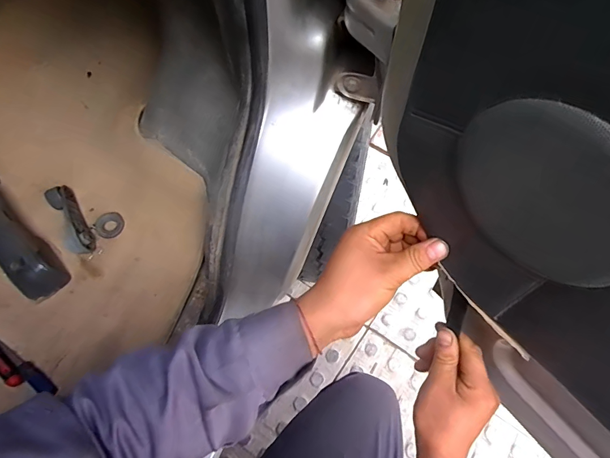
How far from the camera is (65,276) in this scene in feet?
1.79

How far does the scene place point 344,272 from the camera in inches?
13.49

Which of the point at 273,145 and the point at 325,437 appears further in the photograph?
the point at 325,437

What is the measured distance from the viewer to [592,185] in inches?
7.90

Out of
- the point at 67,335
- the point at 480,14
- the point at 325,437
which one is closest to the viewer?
the point at 480,14

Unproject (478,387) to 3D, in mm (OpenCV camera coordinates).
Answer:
(168, 152, 376)

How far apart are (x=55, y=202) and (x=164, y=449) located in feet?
1.27

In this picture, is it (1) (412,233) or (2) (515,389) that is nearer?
(1) (412,233)

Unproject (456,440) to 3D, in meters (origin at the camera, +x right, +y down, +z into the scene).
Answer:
(0.146, 0.203, 0.375)

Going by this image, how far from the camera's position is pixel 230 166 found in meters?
0.41

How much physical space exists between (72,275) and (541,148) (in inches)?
22.40

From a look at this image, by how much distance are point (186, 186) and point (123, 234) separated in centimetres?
11.6

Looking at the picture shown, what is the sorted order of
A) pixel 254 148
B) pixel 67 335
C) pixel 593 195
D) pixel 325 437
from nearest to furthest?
1. pixel 593 195
2. pixel 254 148
3. pixel 67 335
4. pixel 325 437

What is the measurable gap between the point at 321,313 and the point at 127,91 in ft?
1.91

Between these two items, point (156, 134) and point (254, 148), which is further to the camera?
point (156, 134)

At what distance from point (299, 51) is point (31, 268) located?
1.446 feet

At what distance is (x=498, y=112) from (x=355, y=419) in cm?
52.8

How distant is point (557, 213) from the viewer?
226 mm

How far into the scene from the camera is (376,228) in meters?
0.36

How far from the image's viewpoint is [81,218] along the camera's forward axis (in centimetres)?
55.8

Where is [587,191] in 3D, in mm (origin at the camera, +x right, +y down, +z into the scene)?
(149, -20, 204)

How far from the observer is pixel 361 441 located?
0.58 metres

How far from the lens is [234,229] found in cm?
44.4
